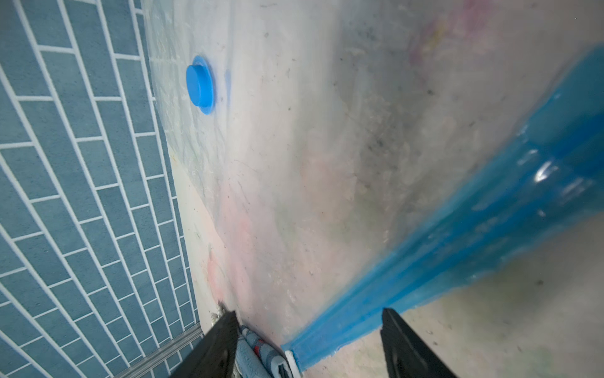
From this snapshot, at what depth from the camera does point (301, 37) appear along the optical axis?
12.5 cm

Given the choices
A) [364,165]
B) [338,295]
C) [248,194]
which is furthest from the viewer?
[248,194]

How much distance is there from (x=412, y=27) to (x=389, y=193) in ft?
0.22

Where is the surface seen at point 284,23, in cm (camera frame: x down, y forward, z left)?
(-10.0, 13.2, 1.3)

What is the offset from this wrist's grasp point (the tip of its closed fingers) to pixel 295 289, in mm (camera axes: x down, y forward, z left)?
(34, 111, 10)

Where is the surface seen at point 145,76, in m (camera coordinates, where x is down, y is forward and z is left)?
(-0.204, 0.389, 0.293)

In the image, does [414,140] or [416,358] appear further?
[414,140]

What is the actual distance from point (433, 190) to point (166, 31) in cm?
37.1

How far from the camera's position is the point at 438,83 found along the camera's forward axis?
8.3cm

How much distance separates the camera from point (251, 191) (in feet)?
0.73

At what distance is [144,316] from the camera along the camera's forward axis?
63.7 cm

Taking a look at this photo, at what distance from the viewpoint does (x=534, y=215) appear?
0.240 ft

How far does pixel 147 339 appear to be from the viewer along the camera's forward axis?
0.69m

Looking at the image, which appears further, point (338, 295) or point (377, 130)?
point (338, 295)

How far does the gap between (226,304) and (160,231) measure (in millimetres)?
274

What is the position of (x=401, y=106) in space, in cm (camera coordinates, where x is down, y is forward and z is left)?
(-3.7, 9.5, -4.3)

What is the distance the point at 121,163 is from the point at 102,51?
18.5cm

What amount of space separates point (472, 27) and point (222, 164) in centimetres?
24.5

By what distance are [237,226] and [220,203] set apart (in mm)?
48

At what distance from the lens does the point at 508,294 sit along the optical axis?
0.275ft

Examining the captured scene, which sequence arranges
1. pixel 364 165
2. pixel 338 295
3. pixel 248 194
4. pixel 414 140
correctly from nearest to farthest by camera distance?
pixel 414 140 < pixel 364 165 < pixel 338 295 < pixel 248 194

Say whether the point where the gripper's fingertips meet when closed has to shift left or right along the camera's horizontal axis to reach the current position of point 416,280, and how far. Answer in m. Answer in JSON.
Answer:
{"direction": "right", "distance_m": 0.058}

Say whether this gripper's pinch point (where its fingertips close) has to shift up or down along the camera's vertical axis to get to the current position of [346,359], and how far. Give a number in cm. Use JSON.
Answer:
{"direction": "down", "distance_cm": 7.4}

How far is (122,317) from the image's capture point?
0.59 m

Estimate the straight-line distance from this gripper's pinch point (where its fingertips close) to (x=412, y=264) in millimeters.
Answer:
60

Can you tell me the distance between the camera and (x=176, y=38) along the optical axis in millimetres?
267

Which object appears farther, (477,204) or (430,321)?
(430,321)
